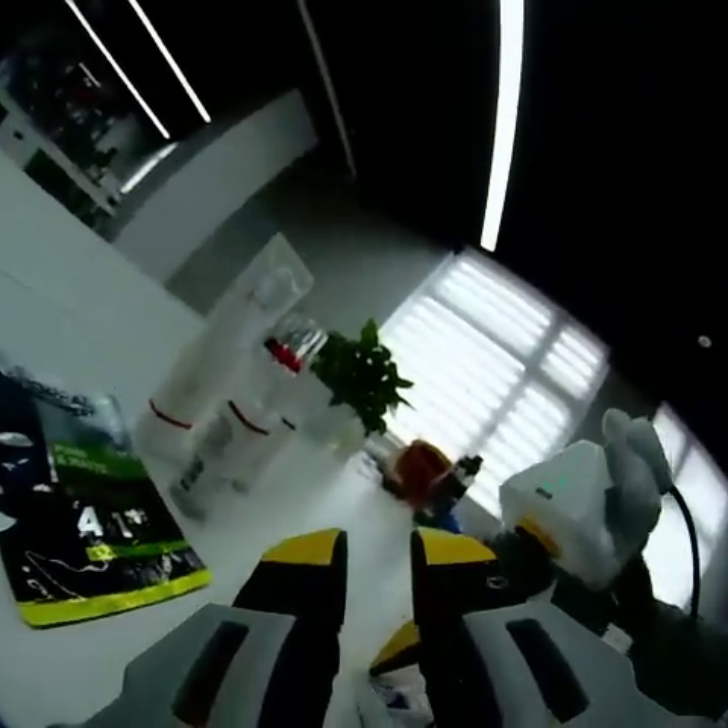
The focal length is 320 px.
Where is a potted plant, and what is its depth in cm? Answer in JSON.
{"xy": [358, 367], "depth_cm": 96.6}
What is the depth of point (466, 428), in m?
2.307
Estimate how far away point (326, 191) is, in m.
3.020
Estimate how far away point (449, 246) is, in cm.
268.9
